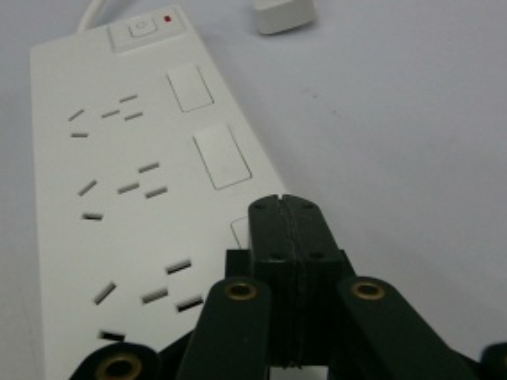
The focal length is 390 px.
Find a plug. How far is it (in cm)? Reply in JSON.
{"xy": [286, 8], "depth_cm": 21.3}
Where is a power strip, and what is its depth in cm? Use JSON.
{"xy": [156, 170], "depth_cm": 14.2}
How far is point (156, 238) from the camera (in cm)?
12.4
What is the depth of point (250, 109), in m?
0.192
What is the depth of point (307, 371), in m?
0.093
